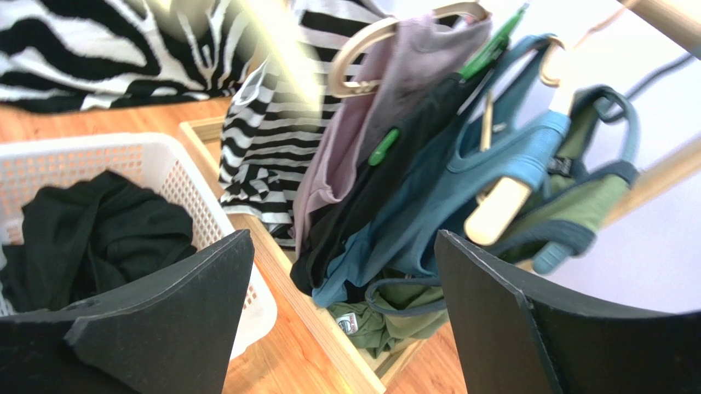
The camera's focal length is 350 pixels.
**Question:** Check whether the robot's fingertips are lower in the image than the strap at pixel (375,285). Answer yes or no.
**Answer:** No.

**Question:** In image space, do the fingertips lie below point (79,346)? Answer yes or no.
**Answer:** No.

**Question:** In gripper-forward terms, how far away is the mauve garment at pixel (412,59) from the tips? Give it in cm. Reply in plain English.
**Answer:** Projected onto the approach axis, the distance from the fingertips to the mauve garment at pixel (412,59) comes to 24.4 cm.

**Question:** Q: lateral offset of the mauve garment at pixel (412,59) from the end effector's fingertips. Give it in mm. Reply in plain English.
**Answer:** The off-center distance of the mauve garment at pixel (412,59) from the gripper centerline is 66 mm to the right.

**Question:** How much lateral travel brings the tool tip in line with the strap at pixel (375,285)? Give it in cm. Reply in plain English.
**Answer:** Seen from the wrist camera, the strap at pixel (375,285) is offset from the fingertips by 3.8 cm to the right.

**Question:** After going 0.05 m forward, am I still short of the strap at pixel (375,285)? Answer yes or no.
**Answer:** yes

